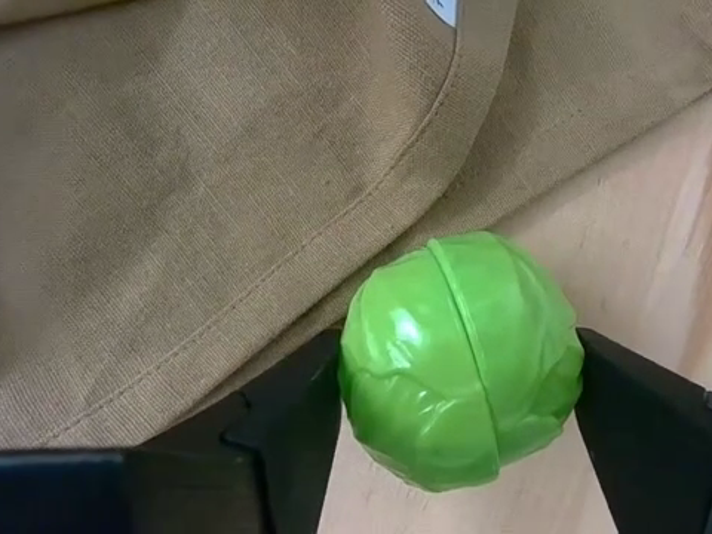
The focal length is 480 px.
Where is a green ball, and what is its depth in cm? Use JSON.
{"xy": [463, 350], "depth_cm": 8.6}
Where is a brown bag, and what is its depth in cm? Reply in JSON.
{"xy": [212, 149], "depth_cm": 10.9}
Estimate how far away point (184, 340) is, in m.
0.111
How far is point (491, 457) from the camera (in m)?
0.088
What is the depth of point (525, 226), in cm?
12.4
